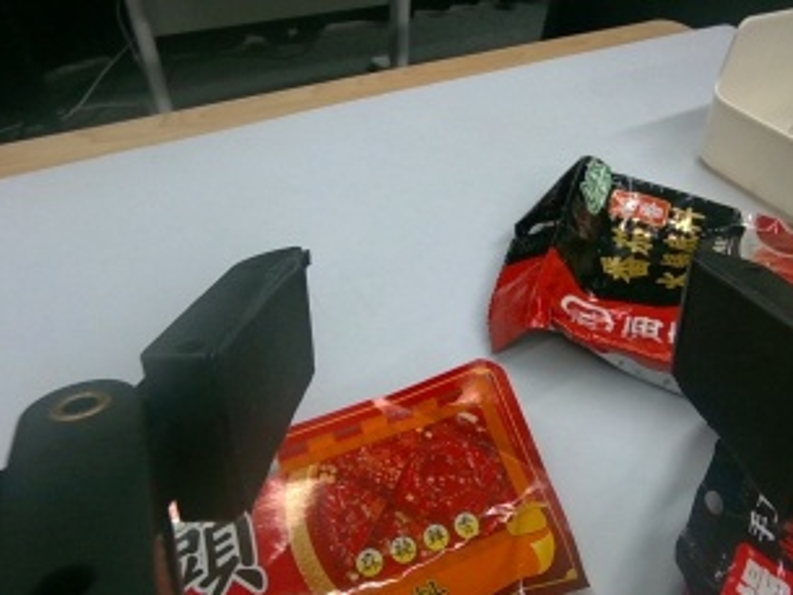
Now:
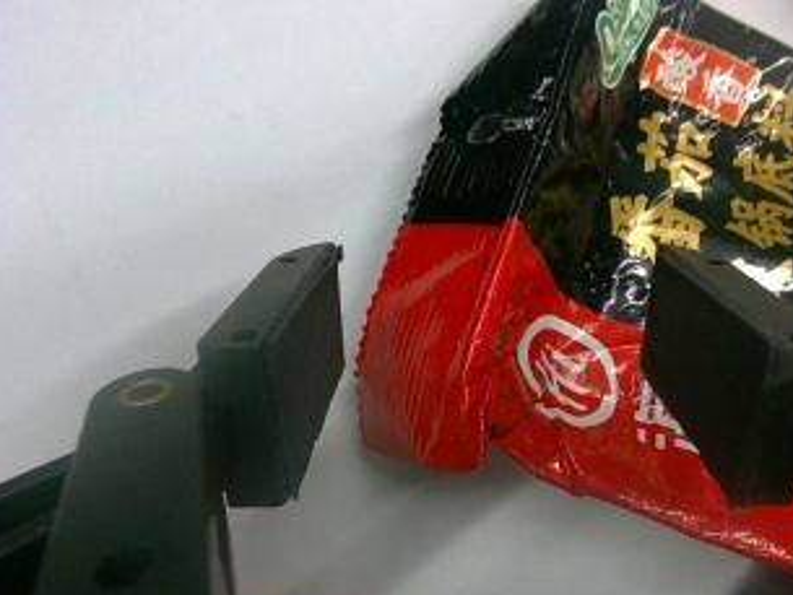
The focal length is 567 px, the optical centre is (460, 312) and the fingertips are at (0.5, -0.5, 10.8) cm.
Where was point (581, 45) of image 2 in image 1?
[575, 195]
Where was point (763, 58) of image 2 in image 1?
[672, 198]
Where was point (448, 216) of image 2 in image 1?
[522, 259]
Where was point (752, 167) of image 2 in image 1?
[673, 242]
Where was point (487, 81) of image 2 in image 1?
[534, 213]
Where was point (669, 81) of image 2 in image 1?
[623, 210]
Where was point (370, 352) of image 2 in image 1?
[494, 307]
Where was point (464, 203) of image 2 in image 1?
[529, 254]
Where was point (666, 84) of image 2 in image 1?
[622, 212]
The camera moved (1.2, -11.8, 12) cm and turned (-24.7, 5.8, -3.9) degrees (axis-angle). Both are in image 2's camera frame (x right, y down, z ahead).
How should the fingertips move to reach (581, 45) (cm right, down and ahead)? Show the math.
Same point in image 1: (575, 195)
Lens distortion: small
Without the rotation = (575, 195) rotated by (24.7, -5.8, 3.9) degrees = (552, -91)
Parallax in y = -91 - 45 = -136 px
Pixels from centre = -91 - 312 = -403 px
Depth = (focal length × move down - pixels from centre × move ahead) / parallax = (567 × (-11.8) - (-403) × 12) / (-136) = (-6690.6 - (-4836)) / (-136) = -1854.6 / (-136) = 13.6 cm
Right of the camera = (x - centre x) × depth / focal length = (581 - 460) × 13.6 / 567 = 2.9 cm
Down from the camera = (y - centre y) × depth / focal length = (45 - 312) × 13.6 / 567 = -6.4 cm
Offset = (right, down, depth) - fingertips = (2.9, -6.4, 13.6) - (0.5, -0.5, 10.8) = (2.4, -5.9, 2.8) cm
Between the fingers? no
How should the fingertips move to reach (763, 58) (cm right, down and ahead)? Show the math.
Same point in image 1: (672, 198)
Lens distortion: small
Without the rotation = (672, 198) rotated by (24.7, -5.8, 3.9) degrees = (661, -73)
Parallax in y = -73 - 58 = -131 px
Pixels from centre = -73 - 312 = -385 px
Depth = (focal length × move down - pixels from centre × move ahead) / parallax = (567 × (-11.8) - (-385) × 12) / (-131) = (-6690.6 - (-4620)) / (-131) = -2070.6 / (-131) = 15.8 cm
Right of the camera = (x - centre x) × depth / focal length = (763 - 460) × 15.8 / 567 = 8.4 cm
Down from the camera = (y - centre y) × depth / focal length = (58 - 312) × 15.8 / 567 = -7.1 cm
Offset = (right, down, depth) - fingertips = (8.4, -7.1, 15.8) - (0.5, -0.5, 10.8) = (7.9, -6.6, 5.0) cm
Between the fingers? no
